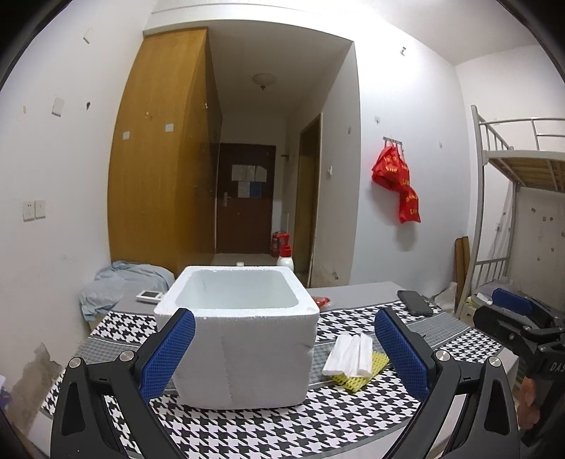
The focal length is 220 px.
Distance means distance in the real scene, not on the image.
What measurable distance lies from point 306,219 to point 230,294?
2.709m

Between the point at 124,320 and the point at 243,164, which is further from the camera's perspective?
the point at 243,164

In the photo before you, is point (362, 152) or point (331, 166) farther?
point (331, 166)

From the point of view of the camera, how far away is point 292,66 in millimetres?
1807

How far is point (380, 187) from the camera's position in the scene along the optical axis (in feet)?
4.868

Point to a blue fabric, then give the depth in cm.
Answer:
[124,286], 103.7 cm

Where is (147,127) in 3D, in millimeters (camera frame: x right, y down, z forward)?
(-971, -836, 1149)

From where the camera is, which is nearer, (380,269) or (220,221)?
(380,269)

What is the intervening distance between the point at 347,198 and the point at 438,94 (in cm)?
170.2

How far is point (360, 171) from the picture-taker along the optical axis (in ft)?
4.699

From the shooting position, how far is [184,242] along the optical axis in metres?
1.623

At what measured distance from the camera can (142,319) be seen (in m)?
0.417

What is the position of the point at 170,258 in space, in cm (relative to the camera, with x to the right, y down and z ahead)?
(-80.8, 9.3, 139.3)

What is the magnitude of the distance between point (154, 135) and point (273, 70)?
1.645 metres

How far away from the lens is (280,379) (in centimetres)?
23.0

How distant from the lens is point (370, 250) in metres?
1.568

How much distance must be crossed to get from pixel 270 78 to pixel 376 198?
1977mm

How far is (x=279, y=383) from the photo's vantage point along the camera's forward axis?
0.231 metres
